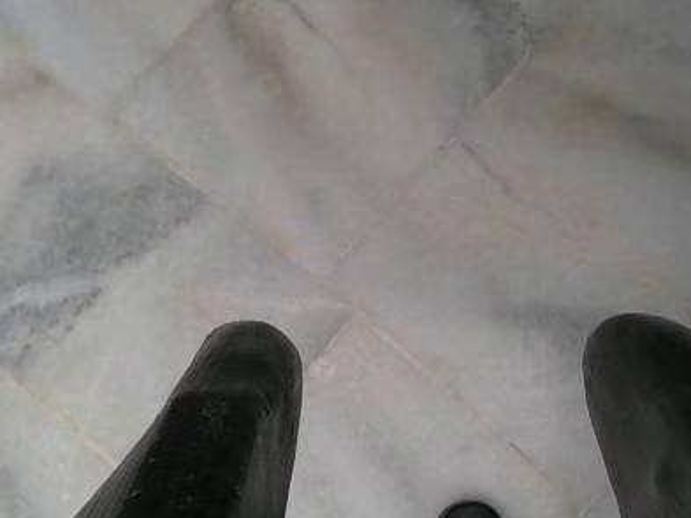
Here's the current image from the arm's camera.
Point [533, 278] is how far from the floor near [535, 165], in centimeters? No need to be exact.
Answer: It comes to 11 centimeters.
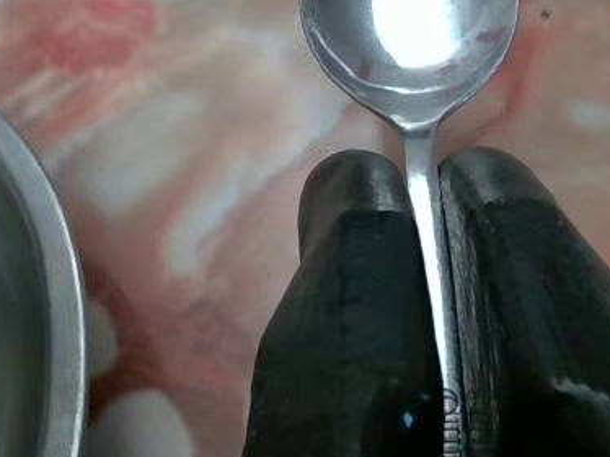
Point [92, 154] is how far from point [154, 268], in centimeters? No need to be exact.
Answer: It comes to 4 centimeters.
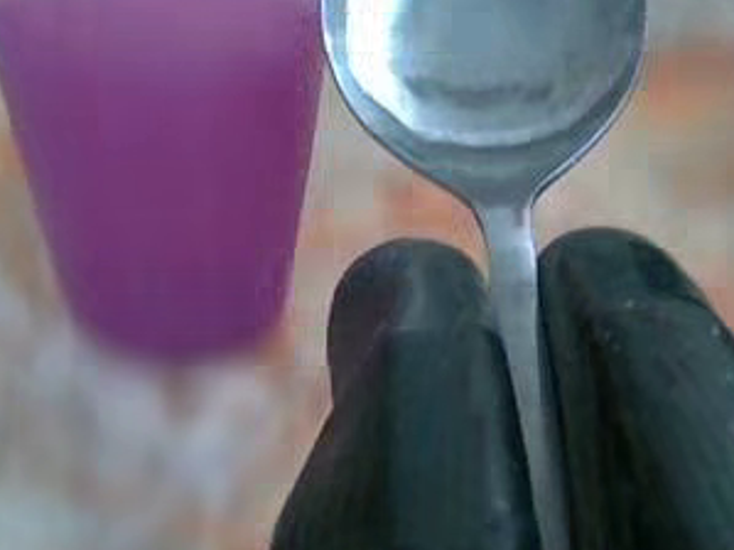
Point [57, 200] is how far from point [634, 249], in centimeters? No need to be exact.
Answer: It comes to 15 centimeters.
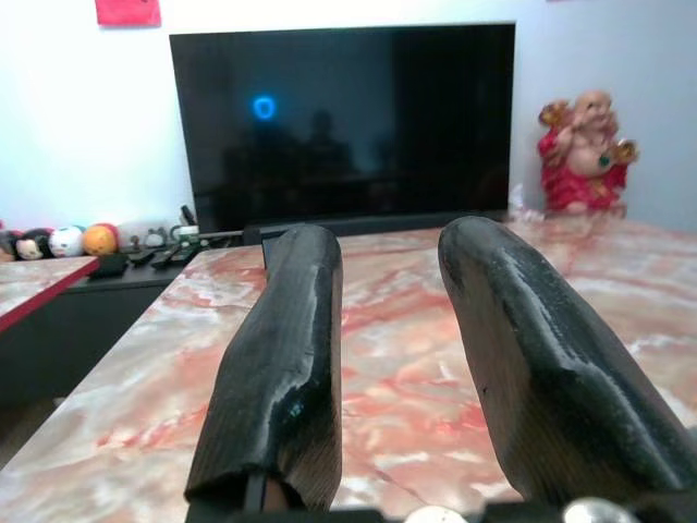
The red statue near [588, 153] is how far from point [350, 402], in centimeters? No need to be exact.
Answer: It comes to 140 centimeters.
